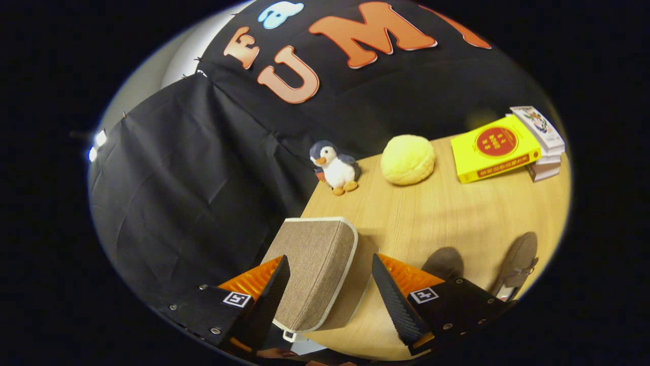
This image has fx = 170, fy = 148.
Input: Roughly how far is the plush penguin at pixel column 334, row 166 from point column 262, row 180 in the actual scene?
Output: Roughly 59.2 centimeters in a straight line.
Input: Give a pixel on the wooden table, and its distance along the optical axis in cm.
Output: column 456, row 213, 30.8 centimeters
Input: Camera distance of the yellow bun-shaped cushion?
Output: The yellow bun-shaped cushion sits about 40.3 centimeters away.
Input: What depth does the camera see point column 235, row 97 at?
Output: Somewhere near 79.7 centimeters.
Input: Where along the depth axis is point column 434, row 192, counting from the camera?
Output: Maybe 39.0 centimeters.
